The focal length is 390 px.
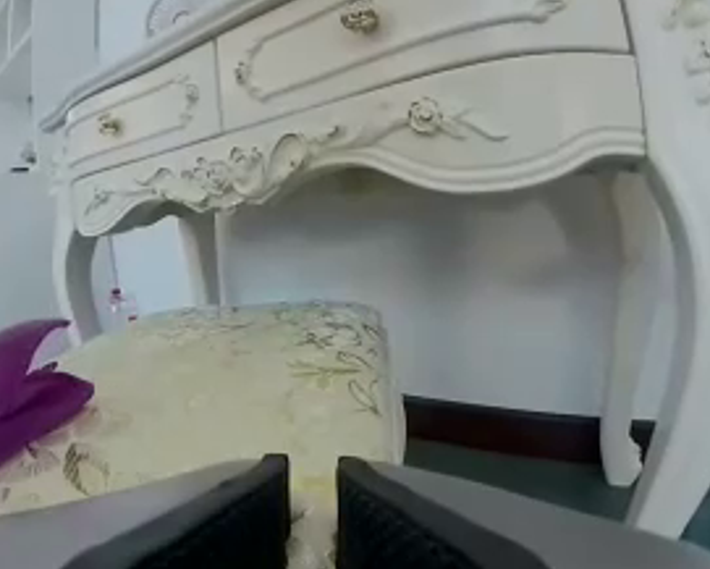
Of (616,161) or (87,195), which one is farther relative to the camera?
(87,195)

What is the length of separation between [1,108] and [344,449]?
2218mm

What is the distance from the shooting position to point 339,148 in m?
0.35

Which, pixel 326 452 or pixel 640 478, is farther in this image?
pixel 640 478

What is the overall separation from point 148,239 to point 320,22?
1.11 meters

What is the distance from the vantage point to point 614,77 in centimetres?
24.3

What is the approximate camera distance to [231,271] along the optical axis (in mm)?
1056

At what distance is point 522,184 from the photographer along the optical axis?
0.27 meters

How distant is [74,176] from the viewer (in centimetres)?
54.3

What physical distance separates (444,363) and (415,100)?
2.032 ft

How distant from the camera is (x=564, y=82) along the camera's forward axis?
249mm

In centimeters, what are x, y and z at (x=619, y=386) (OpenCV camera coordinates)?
(42.8, 16.6, 58.0)

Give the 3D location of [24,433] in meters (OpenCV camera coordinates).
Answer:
(-0.127, 0.061, 0.119)

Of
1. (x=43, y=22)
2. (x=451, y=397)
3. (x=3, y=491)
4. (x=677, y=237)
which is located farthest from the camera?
(x=43, y=22)

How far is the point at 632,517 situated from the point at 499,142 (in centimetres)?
35.1

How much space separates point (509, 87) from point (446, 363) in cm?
63.3

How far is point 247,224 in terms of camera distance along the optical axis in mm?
999

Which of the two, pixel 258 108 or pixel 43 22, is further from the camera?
pixel 43 22

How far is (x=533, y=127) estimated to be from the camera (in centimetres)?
26.1

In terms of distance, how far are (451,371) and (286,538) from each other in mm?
747

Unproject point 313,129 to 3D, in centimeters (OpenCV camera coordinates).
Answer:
(-3.8, -14.7, 35.7)

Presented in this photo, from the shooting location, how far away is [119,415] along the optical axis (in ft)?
0.50

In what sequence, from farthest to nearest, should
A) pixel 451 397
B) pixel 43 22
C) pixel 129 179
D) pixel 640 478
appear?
pixel 43 22
pixel 451 397
pixel 129 179
pixel 640 478
